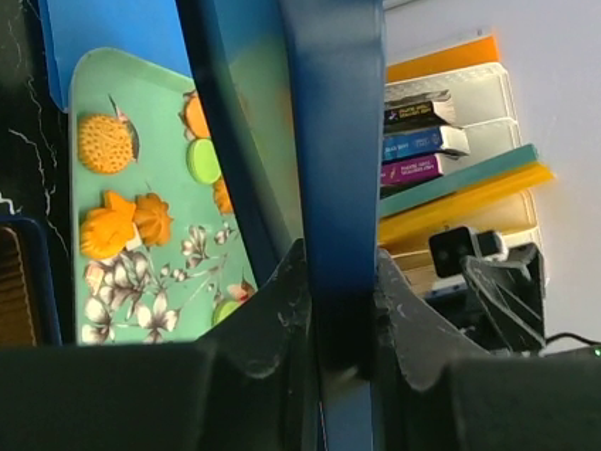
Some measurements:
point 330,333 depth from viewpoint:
0.118 m
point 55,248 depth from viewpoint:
0.415 m
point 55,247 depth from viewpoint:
0.416 m
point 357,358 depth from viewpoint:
0.124 m
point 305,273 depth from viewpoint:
0.123 m
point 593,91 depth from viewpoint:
0.748 m
